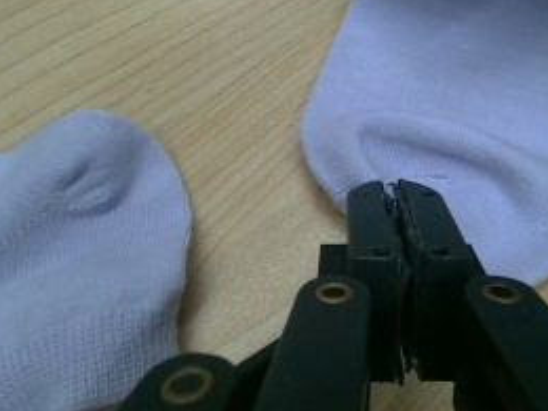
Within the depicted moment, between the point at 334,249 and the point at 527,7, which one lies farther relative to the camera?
the point at 527,7

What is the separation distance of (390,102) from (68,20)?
0.328 feet

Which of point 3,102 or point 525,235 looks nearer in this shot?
point 525,235

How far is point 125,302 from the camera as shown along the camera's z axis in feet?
0.319

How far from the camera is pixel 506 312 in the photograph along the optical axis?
61mm

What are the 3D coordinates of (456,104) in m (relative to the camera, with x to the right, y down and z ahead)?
(0.046, -0.026, 0.110)

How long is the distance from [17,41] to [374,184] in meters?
0.114

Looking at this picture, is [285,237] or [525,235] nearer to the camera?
[525,235]

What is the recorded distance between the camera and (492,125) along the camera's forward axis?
0.349ft

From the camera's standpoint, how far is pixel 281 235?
0.375ft

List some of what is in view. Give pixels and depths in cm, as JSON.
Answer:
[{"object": "sock", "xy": [30, 258], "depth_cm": 10.7}]

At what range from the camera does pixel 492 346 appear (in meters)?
0.057

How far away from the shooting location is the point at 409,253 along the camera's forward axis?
0.079 metres

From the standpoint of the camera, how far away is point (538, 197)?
0.093 m

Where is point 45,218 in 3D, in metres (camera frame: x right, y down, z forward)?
(-0.050, 0.003, 0.109)

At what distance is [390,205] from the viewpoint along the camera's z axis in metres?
0.091

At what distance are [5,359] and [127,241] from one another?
0.031m

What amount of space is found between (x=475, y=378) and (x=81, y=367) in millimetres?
71
